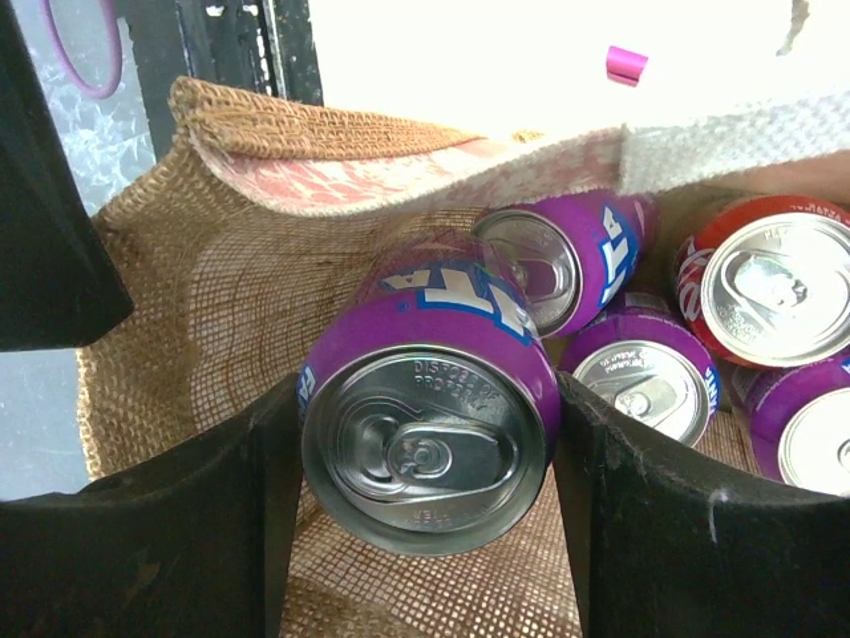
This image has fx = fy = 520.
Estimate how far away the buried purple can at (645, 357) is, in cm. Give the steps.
True size ≈ 5.5 cm
Opposite edges: (593, 321), (716, 407)
Size in the image = √((716 - 593)² + (407 - 321)²) = 150 px
Depth = focal length · true size / size in the image = 520 · 5.5 / 150 = 19.1 cm
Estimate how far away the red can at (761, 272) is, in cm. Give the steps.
True size ≈ 6.1 cm
Opposite edges: (761, 197), (761, 367)
Size in the image = 367 - 197 = 170 px
Depth = focal length · true size / size in the image = 520 · 6.1 / 170 = 18.7 cm
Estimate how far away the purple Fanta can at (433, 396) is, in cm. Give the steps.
True size ≈ 5.8 cm
Opposite edges: (302, 449), (543, 352)
Size in the image = √((543 - 302)² + (449 - 352)²) = 260 px
Depth = focal length · true size / size in the image = 520 · 5.8 / 260 = 11.6 cm
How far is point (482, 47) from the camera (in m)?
0.30
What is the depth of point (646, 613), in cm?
8.0
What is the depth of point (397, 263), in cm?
14.4
